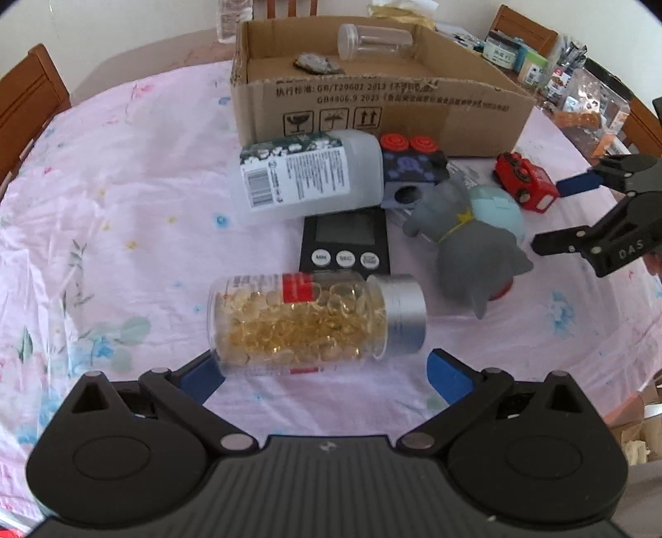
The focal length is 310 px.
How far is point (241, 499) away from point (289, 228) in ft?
0.542

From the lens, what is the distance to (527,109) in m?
0.196

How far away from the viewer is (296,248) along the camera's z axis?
0.185 metres

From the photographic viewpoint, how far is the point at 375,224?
0.617 feet

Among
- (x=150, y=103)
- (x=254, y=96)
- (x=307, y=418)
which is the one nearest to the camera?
(x=307, y=418)

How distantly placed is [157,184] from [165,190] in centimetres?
1.2

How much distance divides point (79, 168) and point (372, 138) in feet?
0.904

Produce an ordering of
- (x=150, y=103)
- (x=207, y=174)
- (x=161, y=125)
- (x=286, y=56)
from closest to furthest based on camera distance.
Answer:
1. (x=207, y=174)
2. (x=161, y=125)
3. (x=150, y=103)
4. (x=286, y=56)

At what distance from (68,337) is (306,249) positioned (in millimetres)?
161

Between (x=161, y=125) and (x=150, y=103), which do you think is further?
(x=150, y=103)

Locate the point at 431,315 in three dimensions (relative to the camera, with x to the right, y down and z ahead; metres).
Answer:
(0.059, 0.021, 0.168)

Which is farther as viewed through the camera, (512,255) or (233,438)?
(512,255)

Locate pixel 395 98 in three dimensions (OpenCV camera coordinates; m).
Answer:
(0.046, -0.121, 0.179)

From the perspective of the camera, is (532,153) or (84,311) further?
(532,153)

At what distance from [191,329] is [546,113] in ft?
1.894

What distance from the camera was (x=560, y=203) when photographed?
237 mm

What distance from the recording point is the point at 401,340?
0.402ft

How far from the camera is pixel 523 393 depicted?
7.7 cm

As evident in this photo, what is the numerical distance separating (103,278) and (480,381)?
211 millimetres

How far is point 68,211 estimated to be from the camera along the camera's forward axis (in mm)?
186

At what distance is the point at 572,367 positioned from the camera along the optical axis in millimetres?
155

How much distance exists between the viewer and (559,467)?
0.040 m

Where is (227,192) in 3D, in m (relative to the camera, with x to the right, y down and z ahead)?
(-0.071, -0.061, 0.204)
